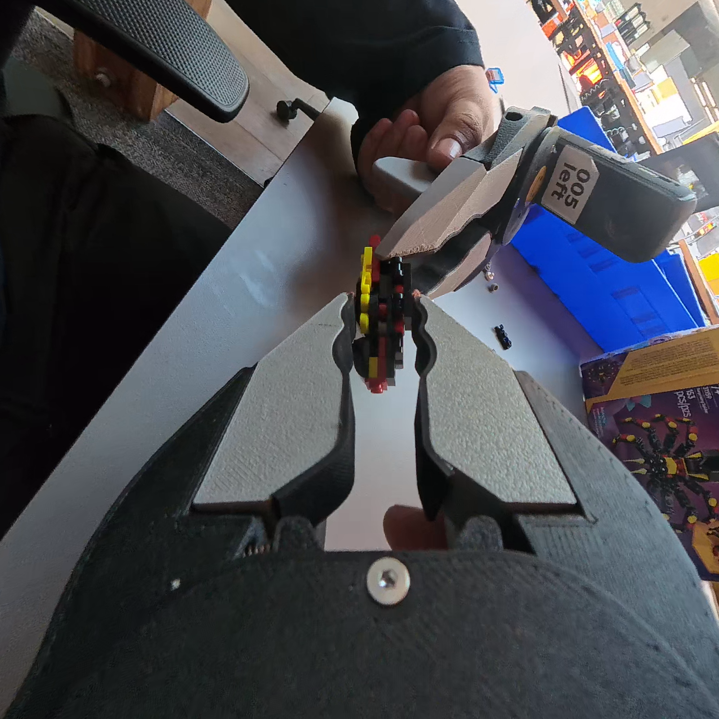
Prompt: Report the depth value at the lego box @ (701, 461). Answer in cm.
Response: About 27.5 centimeters.

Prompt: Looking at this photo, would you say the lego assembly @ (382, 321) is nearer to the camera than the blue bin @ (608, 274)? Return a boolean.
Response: True

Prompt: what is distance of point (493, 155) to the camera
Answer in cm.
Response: Close to 15.0 centimeters.

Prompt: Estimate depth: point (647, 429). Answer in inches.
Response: I'd estimate 12.4 inches.

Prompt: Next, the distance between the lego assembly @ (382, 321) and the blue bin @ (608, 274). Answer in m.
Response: roughly 0.349 meters

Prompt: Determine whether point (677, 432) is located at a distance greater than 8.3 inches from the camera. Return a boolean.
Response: True

